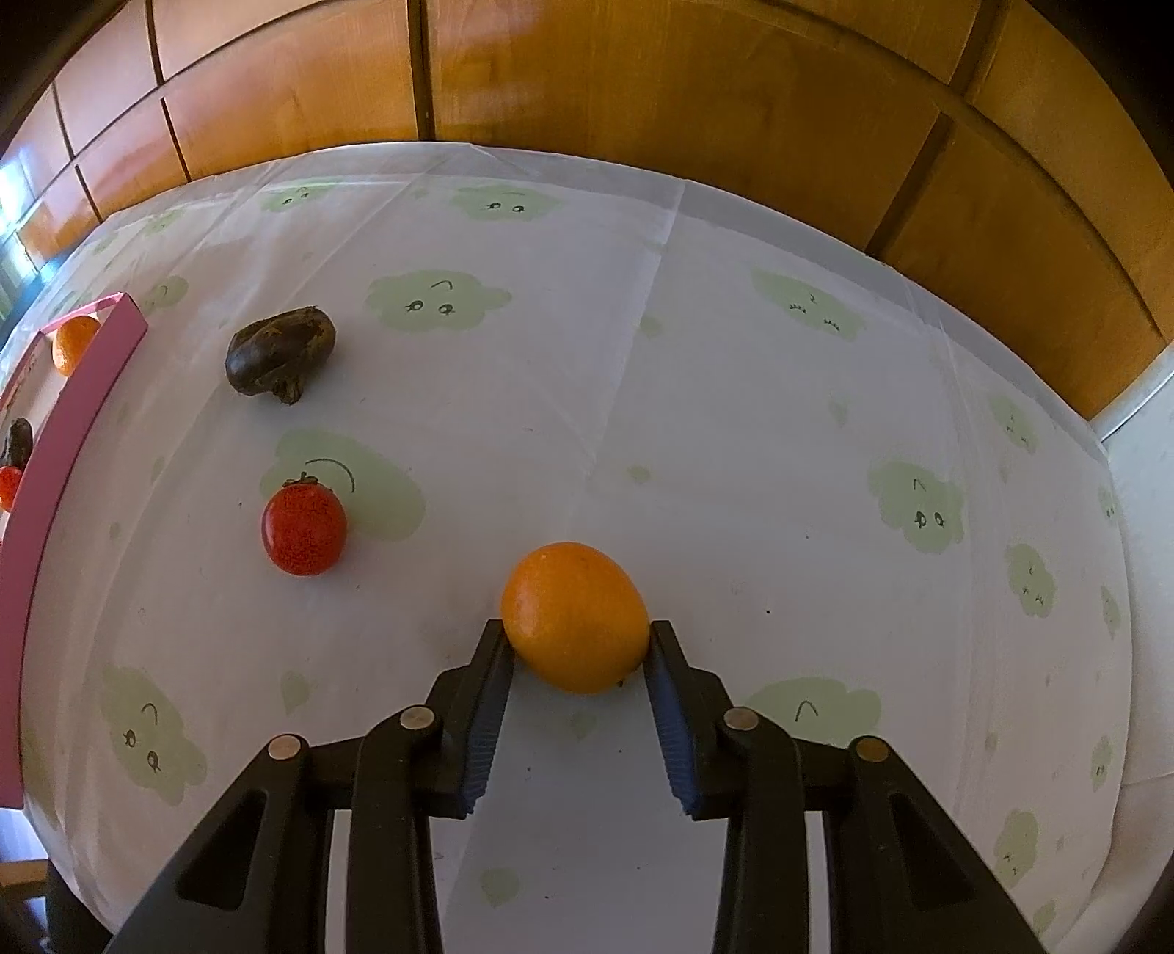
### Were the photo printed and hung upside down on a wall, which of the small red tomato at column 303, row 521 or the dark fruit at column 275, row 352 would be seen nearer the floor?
the dark fruit

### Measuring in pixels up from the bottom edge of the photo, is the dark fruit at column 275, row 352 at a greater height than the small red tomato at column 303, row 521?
yes

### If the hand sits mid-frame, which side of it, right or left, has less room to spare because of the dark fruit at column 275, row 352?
left

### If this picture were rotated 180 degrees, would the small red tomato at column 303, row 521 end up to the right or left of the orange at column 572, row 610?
right

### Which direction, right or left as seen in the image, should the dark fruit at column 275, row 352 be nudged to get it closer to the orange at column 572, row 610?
right

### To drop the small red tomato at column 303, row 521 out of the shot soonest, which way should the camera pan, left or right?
right

